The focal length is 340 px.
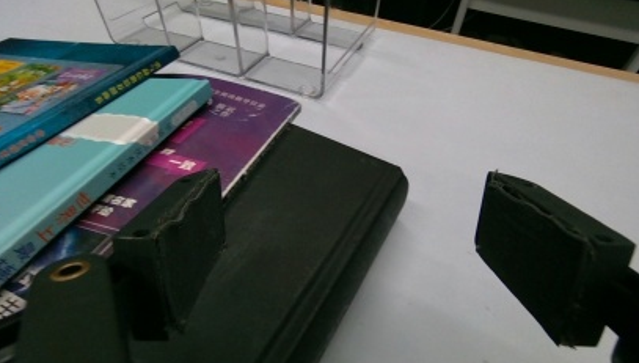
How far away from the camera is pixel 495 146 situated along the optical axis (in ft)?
0.842

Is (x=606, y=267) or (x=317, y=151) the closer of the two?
(x=606, y=267)

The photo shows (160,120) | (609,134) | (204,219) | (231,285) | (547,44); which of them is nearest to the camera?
(204,219)

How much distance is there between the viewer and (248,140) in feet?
0.602

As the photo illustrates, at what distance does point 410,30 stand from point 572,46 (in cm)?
185.3

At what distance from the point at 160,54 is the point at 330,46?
190mm

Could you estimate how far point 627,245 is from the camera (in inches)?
2.43

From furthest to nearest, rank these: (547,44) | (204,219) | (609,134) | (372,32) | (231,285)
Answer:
(547,44) → (372,32) → (609,134) → (231,285) → (204,219)

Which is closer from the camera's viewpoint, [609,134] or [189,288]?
[189,288]

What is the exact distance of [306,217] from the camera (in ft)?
0.521

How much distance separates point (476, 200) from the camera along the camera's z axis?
0.219 metres

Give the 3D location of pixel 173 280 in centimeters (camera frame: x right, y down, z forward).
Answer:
(-2.9, 2.0, 6.8)

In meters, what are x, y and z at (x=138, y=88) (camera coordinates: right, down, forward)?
(-0.106, -0.055, 0.200)

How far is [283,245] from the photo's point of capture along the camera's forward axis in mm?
148

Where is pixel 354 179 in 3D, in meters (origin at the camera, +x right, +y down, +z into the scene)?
(0.018, -0.001, 0.176)

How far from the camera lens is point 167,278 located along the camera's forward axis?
66mm

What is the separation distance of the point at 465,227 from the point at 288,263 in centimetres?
11.9

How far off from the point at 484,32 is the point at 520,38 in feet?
0.623

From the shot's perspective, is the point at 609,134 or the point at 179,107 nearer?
the point at 179,107

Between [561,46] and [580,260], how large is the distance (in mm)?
2218

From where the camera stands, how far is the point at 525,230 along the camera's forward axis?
78mm

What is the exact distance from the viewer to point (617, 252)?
0.062 metres

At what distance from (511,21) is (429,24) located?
0.461 m
